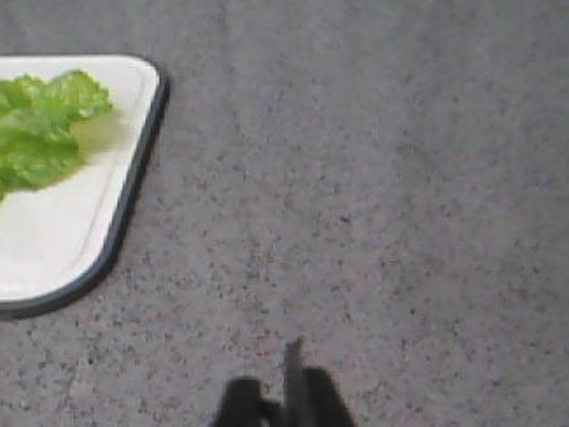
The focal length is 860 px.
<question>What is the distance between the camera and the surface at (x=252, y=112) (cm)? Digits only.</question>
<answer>54.2</answer>
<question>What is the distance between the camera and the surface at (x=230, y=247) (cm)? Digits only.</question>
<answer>44.7</answer>
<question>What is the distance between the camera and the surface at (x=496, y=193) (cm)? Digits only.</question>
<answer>47.0</answer>
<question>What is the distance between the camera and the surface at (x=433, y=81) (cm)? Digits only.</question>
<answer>55.9</answer>
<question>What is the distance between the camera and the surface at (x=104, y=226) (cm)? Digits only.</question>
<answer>45.3</answer>
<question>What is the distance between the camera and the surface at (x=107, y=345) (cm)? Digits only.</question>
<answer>40.0</answer>
